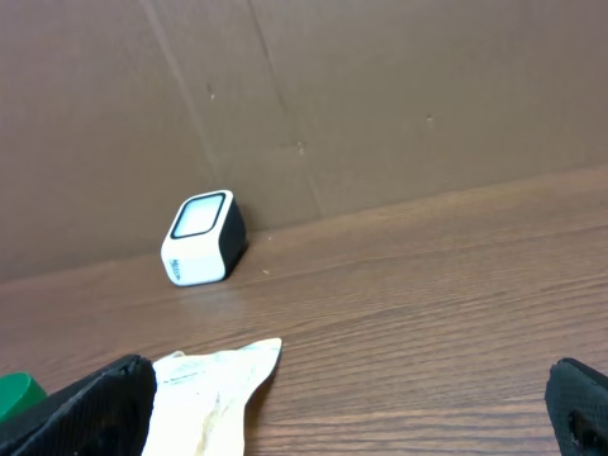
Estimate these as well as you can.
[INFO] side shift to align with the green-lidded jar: Left: 255 mm
